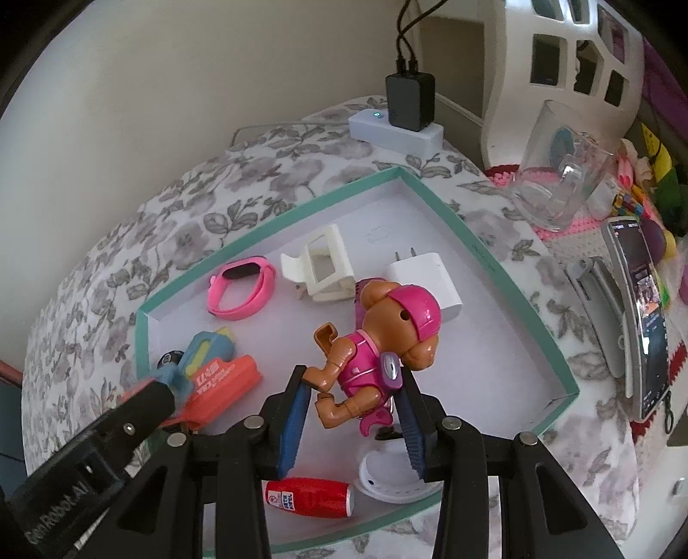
The scene depth at pixel (x=230, y=343) is 19 centimetres.
The image puts the red glue bottle at (x=308, y=499) at a depth of 12 centimetres.
Along the camera's viewing axis, pixel (x=213, y=405) is 15 centimetres out.
The distance between the camera and the coral toy at (x=224, y=379) comes out to 16 centimetres.
In camera coordinates, the white clip at (x=323, y=267) has a depth of 19 centimetres.
The pink wristband at (x=241, y=288) lies at a distance from the white clip at (x=323, y=267) of about 9 centimetres.
The power strip at (x=396, y=129) lies at roughly 25 centimetres from the camera.
